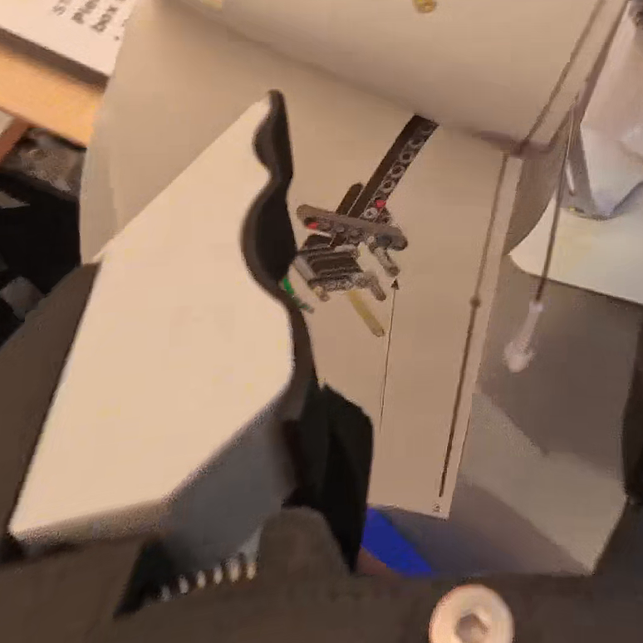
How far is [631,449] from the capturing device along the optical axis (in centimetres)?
7.6

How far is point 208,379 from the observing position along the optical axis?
3.19 inches

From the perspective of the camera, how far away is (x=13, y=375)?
8.6 centimetres

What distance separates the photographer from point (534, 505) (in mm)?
356

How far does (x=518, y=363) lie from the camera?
35.4cm

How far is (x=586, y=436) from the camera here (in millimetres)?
344

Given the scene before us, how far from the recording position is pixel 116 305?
92 mm

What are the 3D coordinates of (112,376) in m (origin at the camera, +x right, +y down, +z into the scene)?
(-0.021, 0.004, 0.084)

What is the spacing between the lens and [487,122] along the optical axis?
0.529 feet

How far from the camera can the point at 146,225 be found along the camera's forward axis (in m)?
0.102
